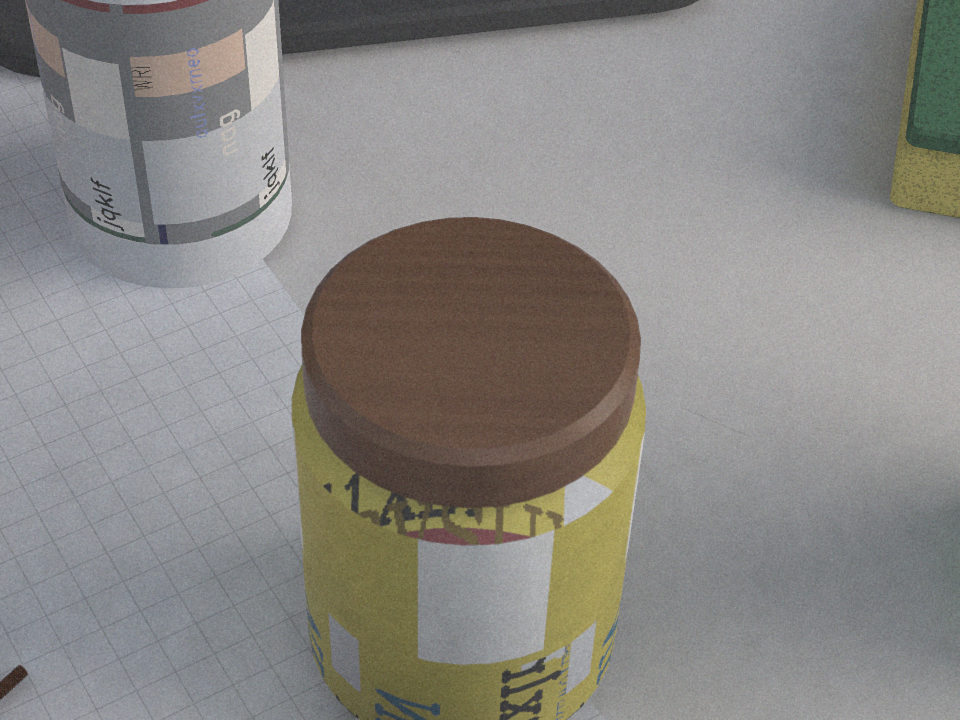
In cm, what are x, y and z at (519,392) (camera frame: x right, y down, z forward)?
(0.7, 0.5, 30.3)

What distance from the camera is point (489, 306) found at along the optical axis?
316 millimetres

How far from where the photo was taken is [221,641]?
0.379 meters

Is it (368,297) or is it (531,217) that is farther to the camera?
(531,217)

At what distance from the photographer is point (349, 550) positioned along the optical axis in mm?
320

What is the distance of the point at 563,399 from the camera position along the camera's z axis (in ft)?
0.990

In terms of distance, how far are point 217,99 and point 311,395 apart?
124 millimetres

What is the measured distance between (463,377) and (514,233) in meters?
0.036

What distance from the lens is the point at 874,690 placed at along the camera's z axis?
0.378 metres

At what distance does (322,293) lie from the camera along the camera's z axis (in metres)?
0.317

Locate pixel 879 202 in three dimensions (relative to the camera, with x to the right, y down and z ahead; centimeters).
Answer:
(10.5, -4.1, 47.9)

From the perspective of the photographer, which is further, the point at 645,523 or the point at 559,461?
the point at 645,523

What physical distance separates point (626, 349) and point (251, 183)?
0.505ft

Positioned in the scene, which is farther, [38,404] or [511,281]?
[38,404]

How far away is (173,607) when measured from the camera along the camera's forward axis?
38.5cm

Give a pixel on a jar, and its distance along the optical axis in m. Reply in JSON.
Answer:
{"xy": [466, 471], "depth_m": 0.295}

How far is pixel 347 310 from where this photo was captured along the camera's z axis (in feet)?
1.031

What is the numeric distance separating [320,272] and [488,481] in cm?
17.0
